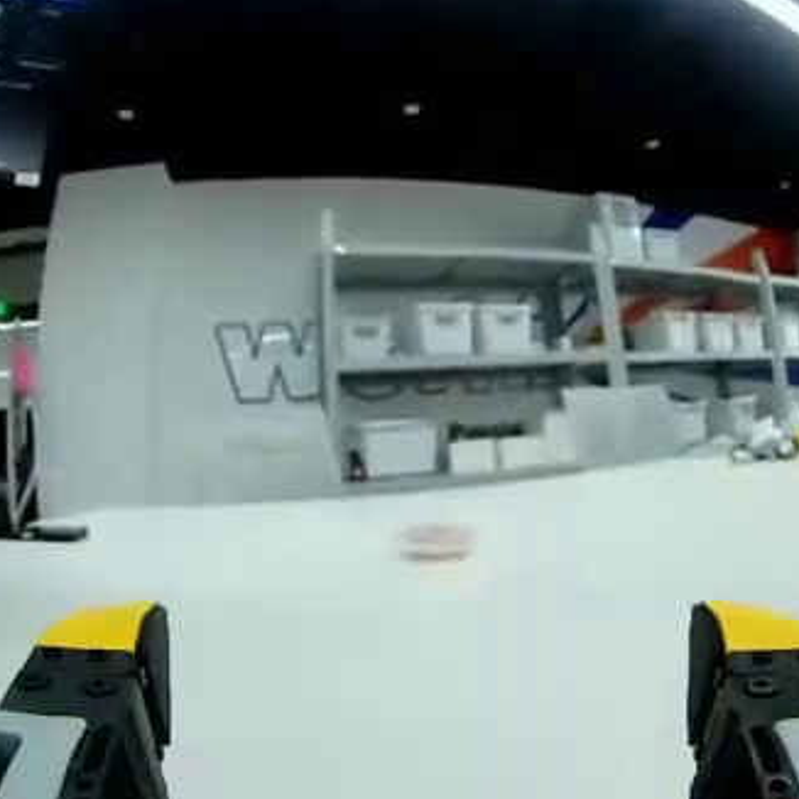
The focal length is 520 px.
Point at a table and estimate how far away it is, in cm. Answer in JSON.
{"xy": [373, 604], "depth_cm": 35.6}
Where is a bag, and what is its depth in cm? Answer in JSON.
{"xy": [439, 537], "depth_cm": 57.0}
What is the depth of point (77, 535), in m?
0.587
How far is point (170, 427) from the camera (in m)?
2.630
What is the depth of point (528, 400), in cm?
333.1
